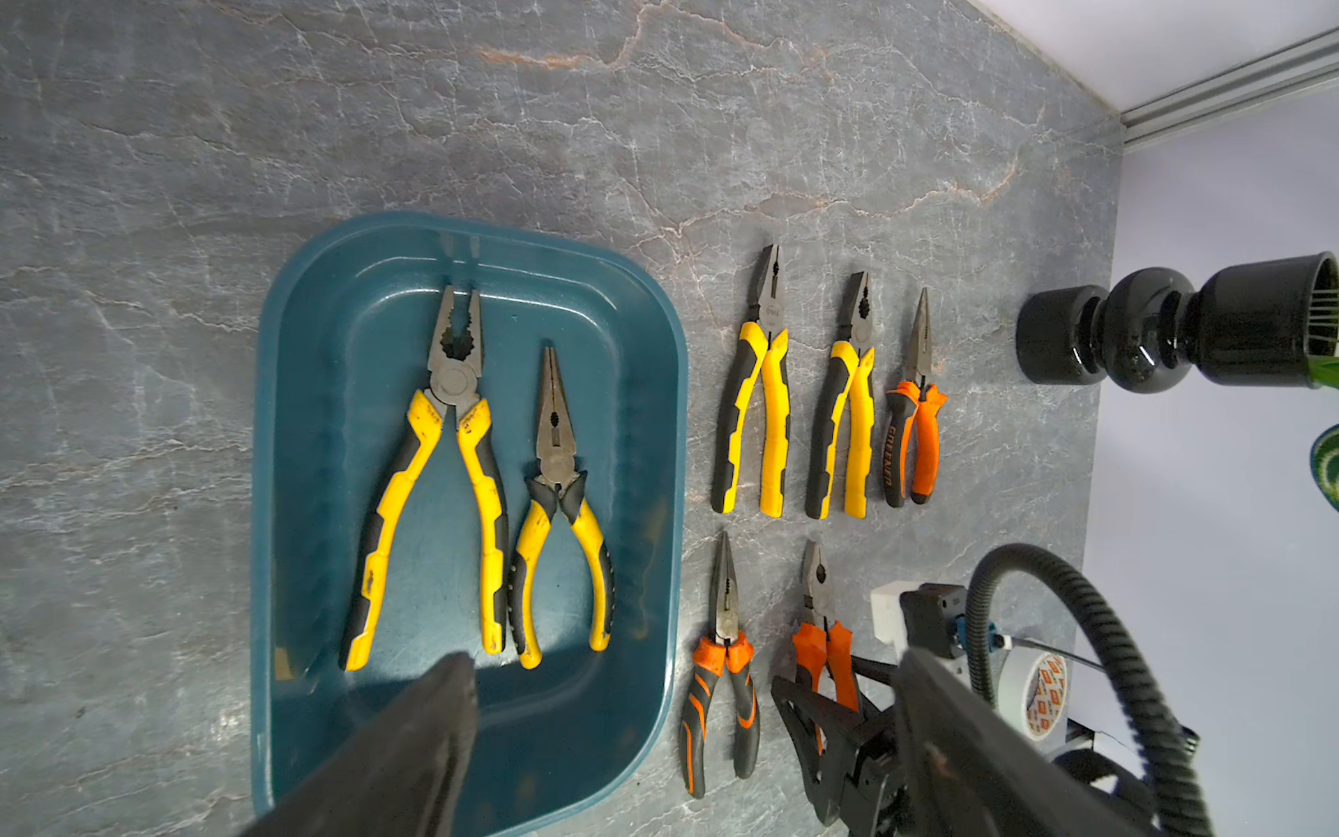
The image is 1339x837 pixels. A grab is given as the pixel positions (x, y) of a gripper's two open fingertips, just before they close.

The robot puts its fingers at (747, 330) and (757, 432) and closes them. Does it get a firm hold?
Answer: No

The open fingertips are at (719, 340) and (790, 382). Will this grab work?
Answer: Yes

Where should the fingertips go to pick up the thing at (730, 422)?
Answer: [[710, 378], [789, 385]]

